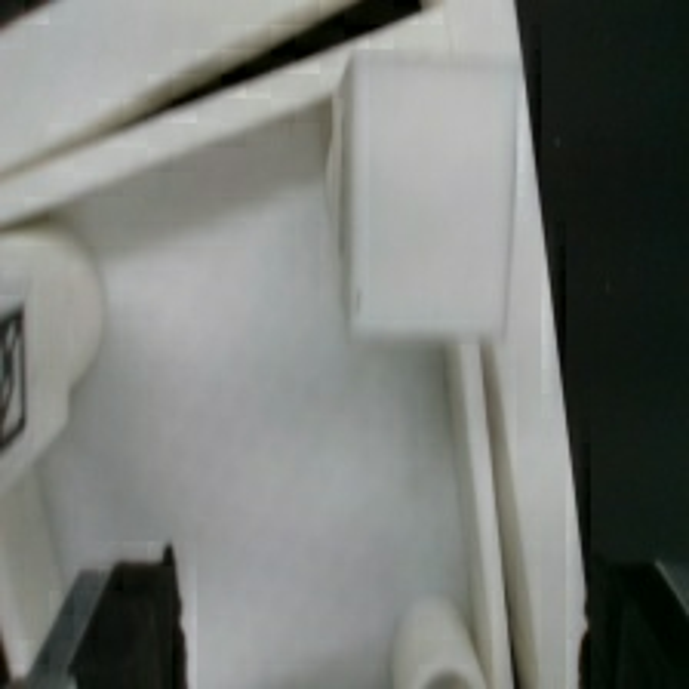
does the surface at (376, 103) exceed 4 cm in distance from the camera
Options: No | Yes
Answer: Yes
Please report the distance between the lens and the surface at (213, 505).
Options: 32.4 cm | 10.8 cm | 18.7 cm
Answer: 18.7 cm
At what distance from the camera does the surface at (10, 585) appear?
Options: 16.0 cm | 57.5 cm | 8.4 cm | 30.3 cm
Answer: 16.0 cm
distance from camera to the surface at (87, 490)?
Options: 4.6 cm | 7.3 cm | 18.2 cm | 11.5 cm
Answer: 18.2 cm
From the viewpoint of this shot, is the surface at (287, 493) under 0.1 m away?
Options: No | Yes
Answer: No
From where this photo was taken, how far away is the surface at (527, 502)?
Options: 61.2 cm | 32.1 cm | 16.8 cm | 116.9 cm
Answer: 16.8 cm
